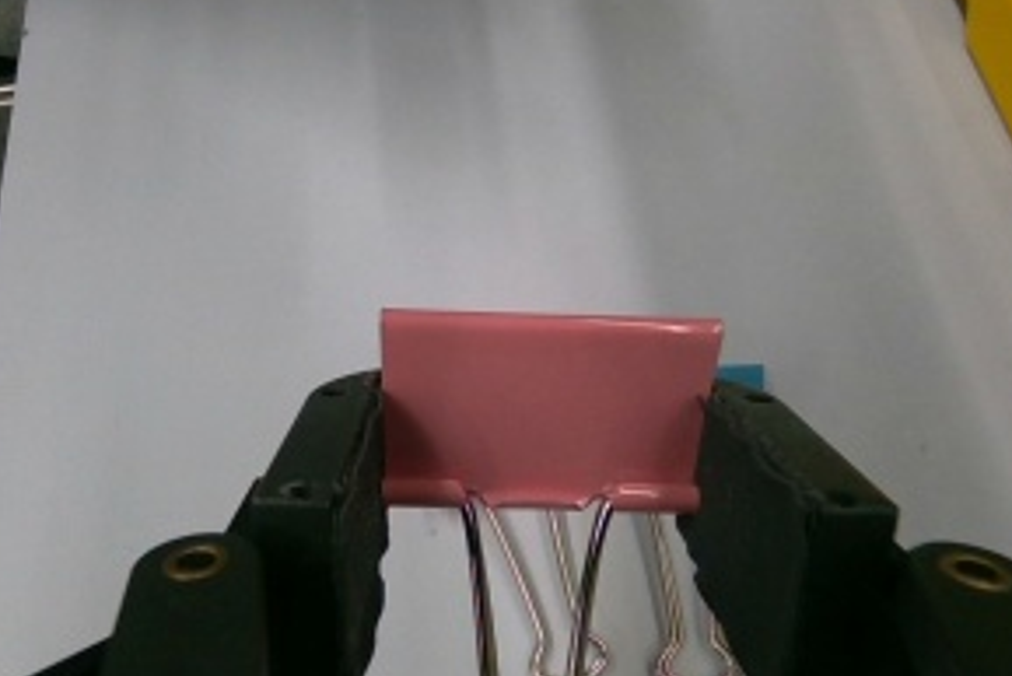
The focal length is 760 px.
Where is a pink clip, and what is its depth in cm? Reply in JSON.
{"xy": [541, 404], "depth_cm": 8.4}
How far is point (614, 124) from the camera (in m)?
0.24
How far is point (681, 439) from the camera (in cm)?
8.5
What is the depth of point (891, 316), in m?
0.21
